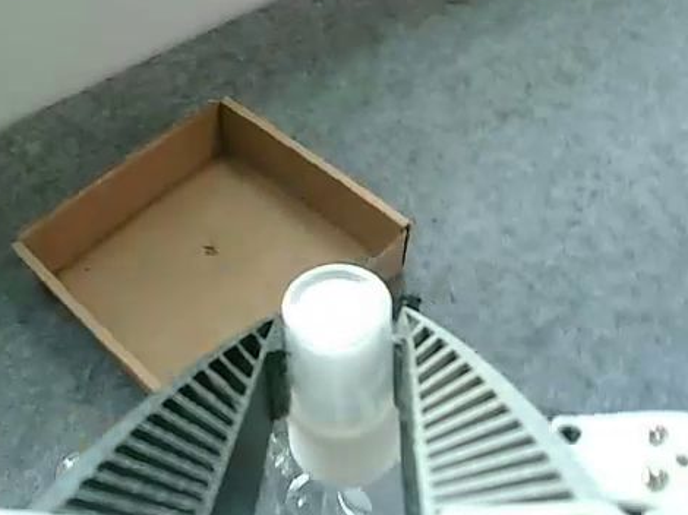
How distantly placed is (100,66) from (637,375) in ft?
1.341

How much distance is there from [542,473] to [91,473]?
2.39 inches

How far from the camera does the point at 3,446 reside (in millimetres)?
330

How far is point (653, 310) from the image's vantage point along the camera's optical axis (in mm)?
377

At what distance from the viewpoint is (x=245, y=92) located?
491mm

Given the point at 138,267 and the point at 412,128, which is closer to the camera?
the point at 138,267

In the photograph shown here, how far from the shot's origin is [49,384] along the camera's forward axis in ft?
1.147

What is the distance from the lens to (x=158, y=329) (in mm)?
377

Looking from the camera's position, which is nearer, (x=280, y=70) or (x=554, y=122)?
(x=554, y=122)

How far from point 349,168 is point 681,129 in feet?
0.759

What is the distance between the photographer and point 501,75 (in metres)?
0.501

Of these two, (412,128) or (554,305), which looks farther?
(412,128)

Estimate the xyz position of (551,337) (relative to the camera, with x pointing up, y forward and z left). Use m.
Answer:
(-0.043, 0.368, -0.112)

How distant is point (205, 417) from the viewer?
0.343 feet

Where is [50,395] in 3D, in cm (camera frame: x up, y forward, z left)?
(-7.3, 34.6, 15.5)

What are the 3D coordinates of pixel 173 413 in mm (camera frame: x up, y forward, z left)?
(-25, 106, 27)

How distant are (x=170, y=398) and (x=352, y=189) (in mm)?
295

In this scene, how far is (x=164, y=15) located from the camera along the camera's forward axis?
1.595 ft

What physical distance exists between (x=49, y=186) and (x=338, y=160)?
0.196m

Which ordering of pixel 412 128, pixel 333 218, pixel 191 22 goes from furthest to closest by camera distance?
pixel 191 22, pixel 412 128, pixel 333 218

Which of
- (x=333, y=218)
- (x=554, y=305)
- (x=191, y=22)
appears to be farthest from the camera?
(x=191, y=22)

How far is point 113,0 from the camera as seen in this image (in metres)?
0.449

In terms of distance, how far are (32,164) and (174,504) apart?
418 millimetres
